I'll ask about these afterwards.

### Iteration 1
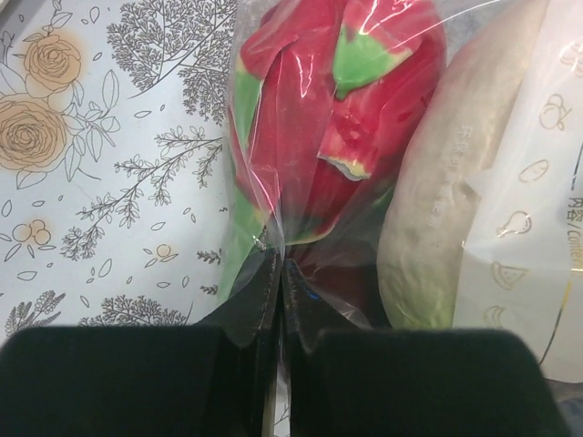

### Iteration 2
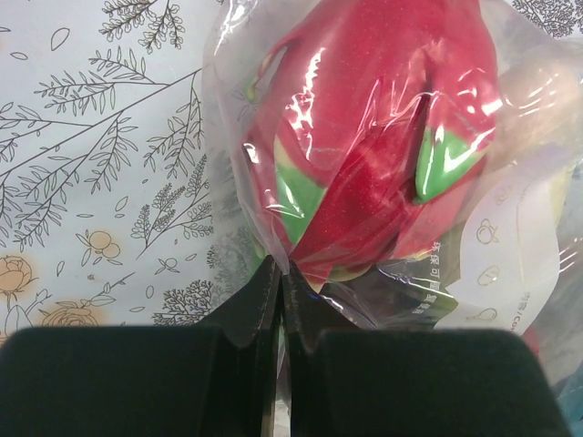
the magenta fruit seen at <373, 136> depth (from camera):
12 cm
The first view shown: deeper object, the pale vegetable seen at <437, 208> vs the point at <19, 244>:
the point at <19, 244>
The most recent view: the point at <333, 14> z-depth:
12 cm
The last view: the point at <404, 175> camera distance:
12 cm
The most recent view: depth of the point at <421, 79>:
12 cm
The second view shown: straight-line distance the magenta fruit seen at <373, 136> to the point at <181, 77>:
10 cm
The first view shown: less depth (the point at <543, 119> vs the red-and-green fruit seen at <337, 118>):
the point at <543, 119>
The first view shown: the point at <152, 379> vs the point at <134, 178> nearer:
the point at <152, 379>
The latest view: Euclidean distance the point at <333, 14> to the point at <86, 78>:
11 cm
